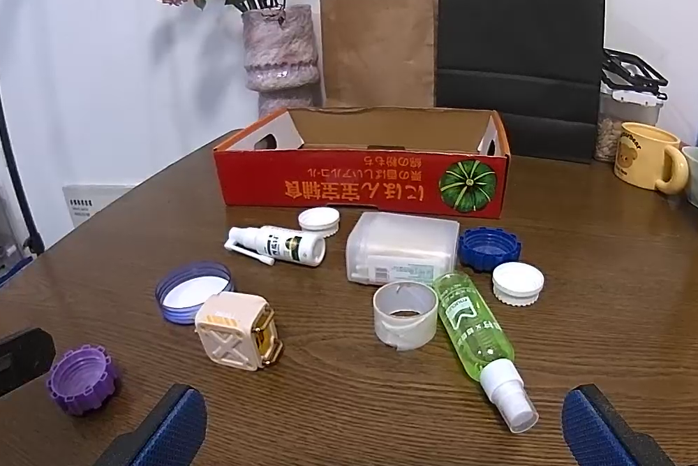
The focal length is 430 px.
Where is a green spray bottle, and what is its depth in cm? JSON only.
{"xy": [482, 346], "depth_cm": 24.2}
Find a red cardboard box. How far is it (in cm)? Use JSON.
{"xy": [397, 159], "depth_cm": 42.1}
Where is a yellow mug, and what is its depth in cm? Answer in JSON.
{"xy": [649, 156], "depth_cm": 50.0}
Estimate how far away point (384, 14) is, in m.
0.62
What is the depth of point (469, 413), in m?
0.23
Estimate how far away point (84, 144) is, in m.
0.98
